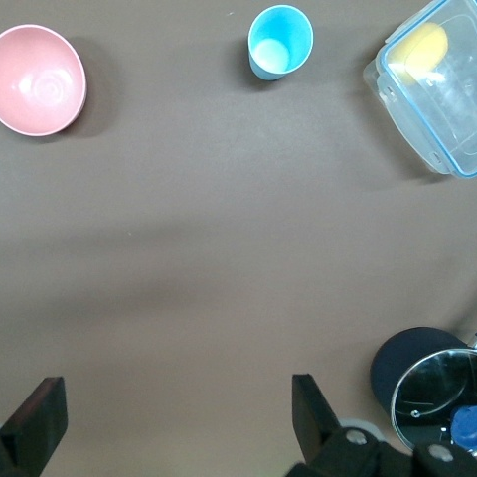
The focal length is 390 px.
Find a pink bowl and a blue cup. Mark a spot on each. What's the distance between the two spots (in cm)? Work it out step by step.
Pink bowl: at (32, 72), depth ≈ 51.7 cm
Blue cup: at (281, 35), depth ≈ 50.0 cm
Gap across the image ≈ 33.7 cm
Depth gap = 51.7 - 50.0 = 1.7 cm
Total distance = √(gap across the image² + depth gap²) = √(33.7² + 1.7²) = 33.7 cm
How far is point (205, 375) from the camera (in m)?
0.613
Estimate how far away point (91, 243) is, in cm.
57.6
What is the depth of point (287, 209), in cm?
56.3
